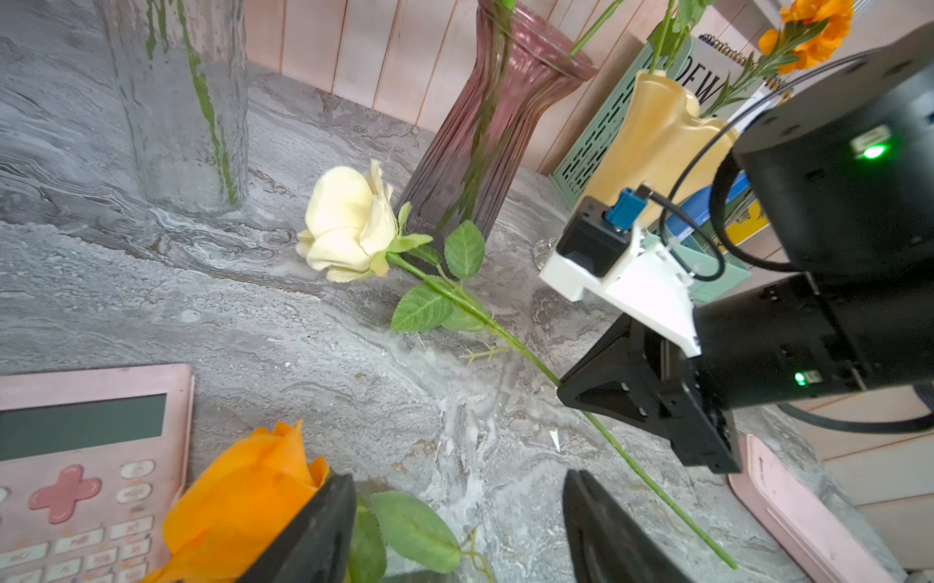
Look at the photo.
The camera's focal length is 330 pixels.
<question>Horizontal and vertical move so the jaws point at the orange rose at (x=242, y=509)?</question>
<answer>Left: 3.5 inches; down: 1.7 inches.</answer>
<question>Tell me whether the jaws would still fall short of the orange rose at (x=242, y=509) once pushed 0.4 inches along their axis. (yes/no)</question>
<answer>Yes.</answer>
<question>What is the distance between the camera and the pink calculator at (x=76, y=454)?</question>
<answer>Approx. 6.0 inches.</answer>
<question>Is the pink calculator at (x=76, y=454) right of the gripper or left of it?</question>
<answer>Left.</answer>
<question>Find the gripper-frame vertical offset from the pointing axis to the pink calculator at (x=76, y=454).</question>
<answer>Down: 1.7 inches.</answer>
